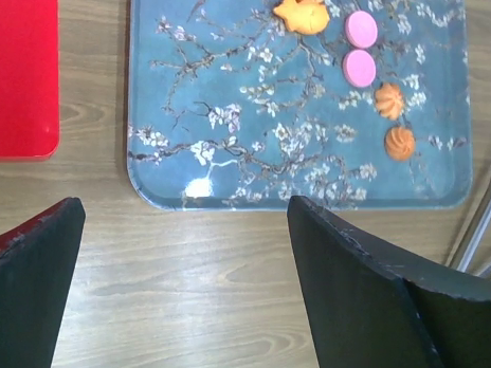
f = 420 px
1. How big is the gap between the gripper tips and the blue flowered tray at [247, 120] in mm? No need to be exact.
297 mm.
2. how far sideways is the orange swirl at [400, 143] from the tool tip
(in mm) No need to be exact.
254 mm to the right.
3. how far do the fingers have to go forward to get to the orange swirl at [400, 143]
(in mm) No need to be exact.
240 mm.
